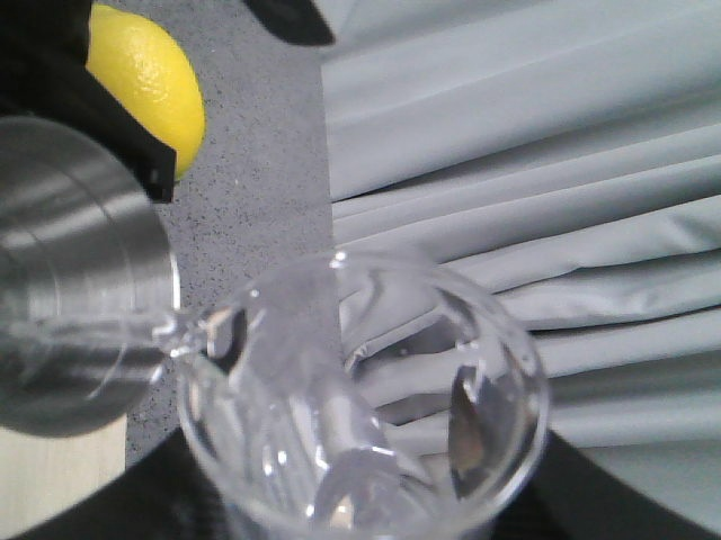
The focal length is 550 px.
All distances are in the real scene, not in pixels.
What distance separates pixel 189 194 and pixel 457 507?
0.343 metres

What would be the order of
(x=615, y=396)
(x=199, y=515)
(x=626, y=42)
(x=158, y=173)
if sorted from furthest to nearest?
(x=626, y=42), (x=615, y=396), (x=158, y=173), (x=199, y=515)

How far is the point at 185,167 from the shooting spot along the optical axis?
0.291m

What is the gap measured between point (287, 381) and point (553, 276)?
464 mm

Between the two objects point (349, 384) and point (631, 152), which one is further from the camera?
point (631, 152)

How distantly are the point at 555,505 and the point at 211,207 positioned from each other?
386 millimetres

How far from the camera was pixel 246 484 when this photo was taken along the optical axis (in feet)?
0.283

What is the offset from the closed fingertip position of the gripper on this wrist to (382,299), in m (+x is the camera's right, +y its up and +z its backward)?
(0.004, 0.021, -0.022)

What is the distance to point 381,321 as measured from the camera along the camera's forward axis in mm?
131

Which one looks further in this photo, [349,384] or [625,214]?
[625,214]

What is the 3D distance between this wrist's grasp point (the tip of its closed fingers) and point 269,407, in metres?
0.024

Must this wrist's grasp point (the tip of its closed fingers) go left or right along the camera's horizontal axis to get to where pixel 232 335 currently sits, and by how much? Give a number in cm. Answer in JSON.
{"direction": "left", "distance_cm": 2.0}

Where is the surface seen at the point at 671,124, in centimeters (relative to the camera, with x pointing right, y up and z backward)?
(30.8, 13.4, -55.8)

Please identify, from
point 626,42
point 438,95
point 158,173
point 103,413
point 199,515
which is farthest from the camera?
point 438,95

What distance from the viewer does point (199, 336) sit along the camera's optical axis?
0.077 m

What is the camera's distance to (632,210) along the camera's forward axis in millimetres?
523

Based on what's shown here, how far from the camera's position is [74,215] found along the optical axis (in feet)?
0.313

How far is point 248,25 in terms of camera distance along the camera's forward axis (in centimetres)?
53.4

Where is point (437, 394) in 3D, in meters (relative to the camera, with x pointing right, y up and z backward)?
(0.014, -0.026, -0.107)

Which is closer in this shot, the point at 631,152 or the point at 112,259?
the point at 112,259

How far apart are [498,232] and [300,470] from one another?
0.500m

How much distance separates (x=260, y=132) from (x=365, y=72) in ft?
0.757

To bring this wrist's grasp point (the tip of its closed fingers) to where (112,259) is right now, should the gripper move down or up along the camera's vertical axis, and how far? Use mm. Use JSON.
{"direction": "up", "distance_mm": 32}

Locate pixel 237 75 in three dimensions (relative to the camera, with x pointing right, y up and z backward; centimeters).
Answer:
(-11.4, 16.3, -49.5)

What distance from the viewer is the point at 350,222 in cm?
63.3

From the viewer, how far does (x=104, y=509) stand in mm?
67

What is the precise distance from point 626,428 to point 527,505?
18.39 inches
